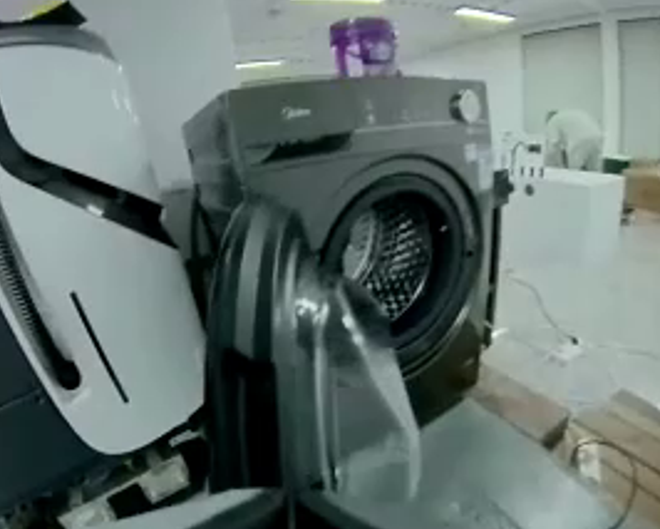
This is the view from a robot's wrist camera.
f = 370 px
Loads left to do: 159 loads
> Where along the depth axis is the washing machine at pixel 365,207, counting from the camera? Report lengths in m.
About 0.692 m from the camera.
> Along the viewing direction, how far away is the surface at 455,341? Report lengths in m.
The surface at 455,341 sits about 0.935 m away.
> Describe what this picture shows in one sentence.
A dark grey front-loading washing machine with a purple container on top stands in a bright white room, beside a large white and black piece of equipment, with a person bending over in the background.
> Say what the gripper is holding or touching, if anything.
Nothing that can be clearly seen
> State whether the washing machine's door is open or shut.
The washing machine's door is open.
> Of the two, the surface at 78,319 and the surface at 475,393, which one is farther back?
Looks like the surface at 475,393.
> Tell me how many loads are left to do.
159 loads
